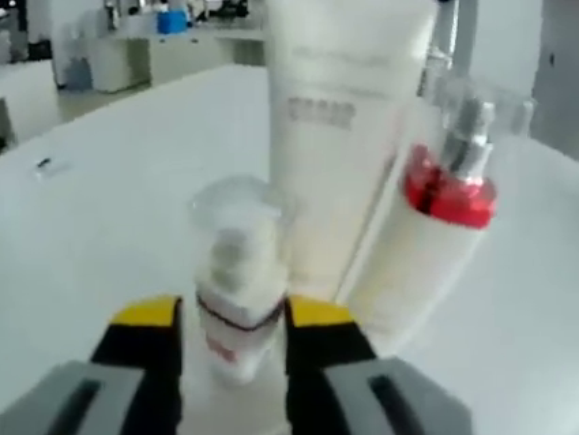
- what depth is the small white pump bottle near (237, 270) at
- roughly 8.6 centimeters
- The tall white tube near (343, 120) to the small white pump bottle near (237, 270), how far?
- roughly 5.9 centimeters
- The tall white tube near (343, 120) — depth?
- roughly 9.0 centimeters
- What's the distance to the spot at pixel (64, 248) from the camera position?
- roughly 18.9 centimeters
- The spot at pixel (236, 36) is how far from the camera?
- roughly 211.1 centimeters
